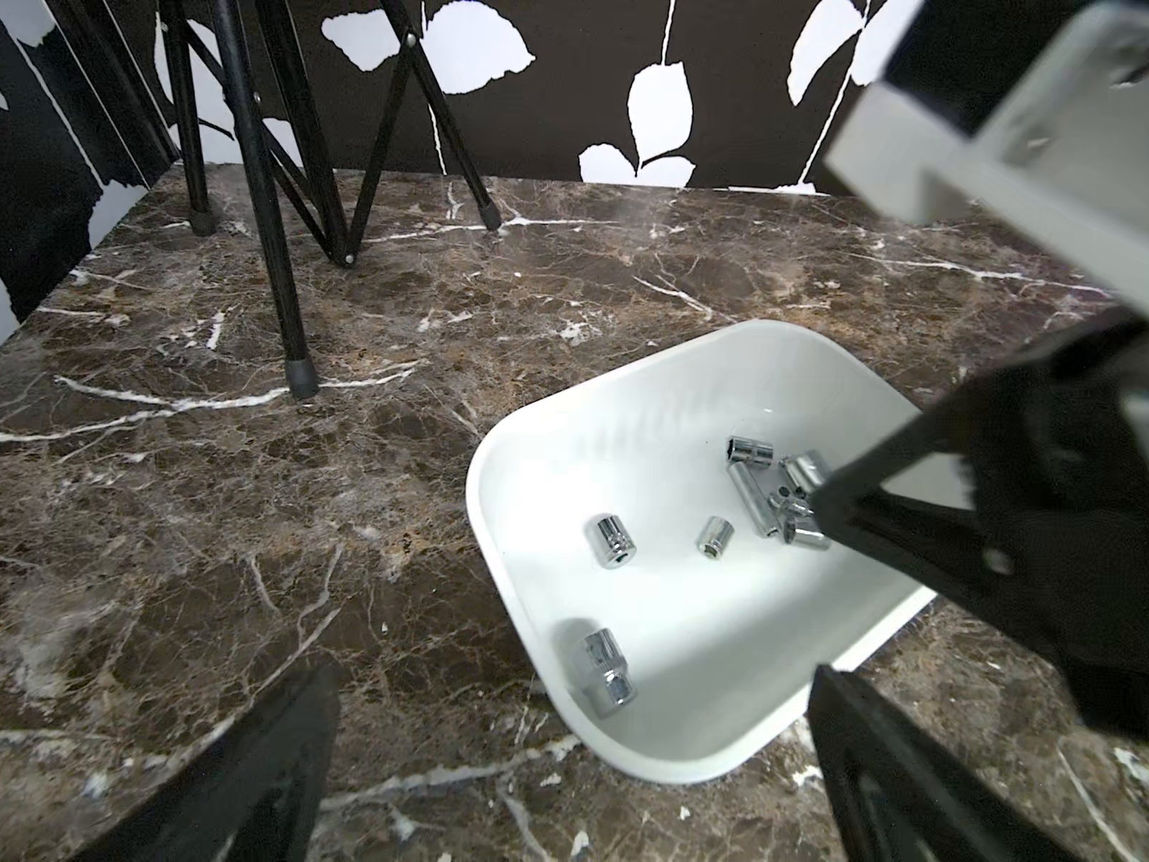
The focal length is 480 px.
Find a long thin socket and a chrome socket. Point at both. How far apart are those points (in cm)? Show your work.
Long thin socket: pixel (742, 477), depth ≈ 30.0 cm
Chrome socket: pixel (717, 531), depth ≈ 27.7 cm
Offset across the image ≈ 3.4 cm
Depth offset = 30.0 - 27.7 = 2.3 cm
Total distance = √(offset across the image² + depth offset²) = √(3.4² + 2.3²) = 4.1 cm
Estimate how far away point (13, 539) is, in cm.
24.9
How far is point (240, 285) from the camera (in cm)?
38.9
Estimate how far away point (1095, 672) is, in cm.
8.4
